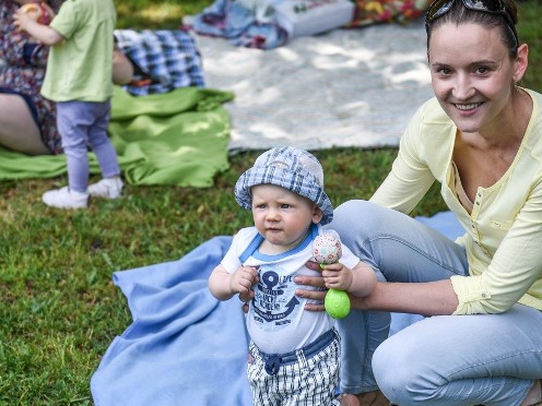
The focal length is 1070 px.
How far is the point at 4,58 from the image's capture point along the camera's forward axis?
518 cm

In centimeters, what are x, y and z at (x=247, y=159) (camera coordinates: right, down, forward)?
(-12, -22, 540)

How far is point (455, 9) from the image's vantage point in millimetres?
2688

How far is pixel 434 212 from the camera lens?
476 cm

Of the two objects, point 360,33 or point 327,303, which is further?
point 360,33

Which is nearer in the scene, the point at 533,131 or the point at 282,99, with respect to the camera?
the point at 533,131

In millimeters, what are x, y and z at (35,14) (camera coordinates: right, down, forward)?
(-1031, -826, 4690)

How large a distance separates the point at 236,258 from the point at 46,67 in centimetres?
254

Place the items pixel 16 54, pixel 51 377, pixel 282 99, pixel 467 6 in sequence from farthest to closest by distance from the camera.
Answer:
pixel 282 99 → pixel 16 54 → pixel 51 377 → pixel 467 6

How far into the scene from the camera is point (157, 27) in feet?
24.0

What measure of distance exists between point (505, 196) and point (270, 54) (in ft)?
13.6

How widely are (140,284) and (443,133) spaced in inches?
57.8

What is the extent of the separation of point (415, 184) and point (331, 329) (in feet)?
1.92

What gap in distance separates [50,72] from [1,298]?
1.18 meters

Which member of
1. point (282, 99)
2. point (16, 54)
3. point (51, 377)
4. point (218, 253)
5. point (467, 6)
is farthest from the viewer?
point (282, 99)

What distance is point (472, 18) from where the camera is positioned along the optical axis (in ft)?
8.73

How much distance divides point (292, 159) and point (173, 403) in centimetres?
101

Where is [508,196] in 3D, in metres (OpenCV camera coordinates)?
(0.64, -0.02, 2.87)

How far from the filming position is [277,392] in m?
2.87

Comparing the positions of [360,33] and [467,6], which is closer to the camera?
[467,6]

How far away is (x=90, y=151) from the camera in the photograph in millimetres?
5157

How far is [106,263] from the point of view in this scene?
168 inches

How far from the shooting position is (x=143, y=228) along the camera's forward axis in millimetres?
4591
